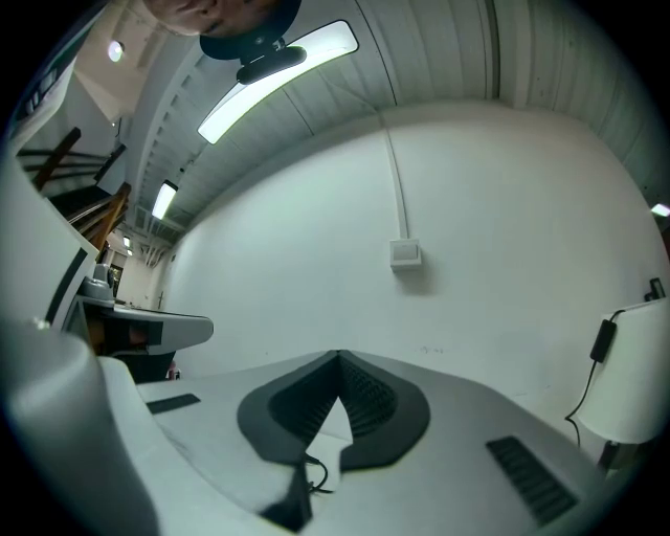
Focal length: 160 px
Operator: Tell me the distance from the camera to pixel column 388, row 273. Round it.
Robot: 46 cm
Operator: Can you tell how far pixel column 287, row 157 is from the camera? Round it.
Robot: 111 cm
Operator: How far off is pixel column 387, row 226 from whoever took this picture? Round it.
Robot: 52 cm
Operator: Which is more close to camera, pixel column 417, row 318 or pixel column 422, row 240?
Robot: Pixel column 417, row 318
Operator: Estimate how far from the lens pixel column 209, row 248 is. Round it.
Robot: 121 cm
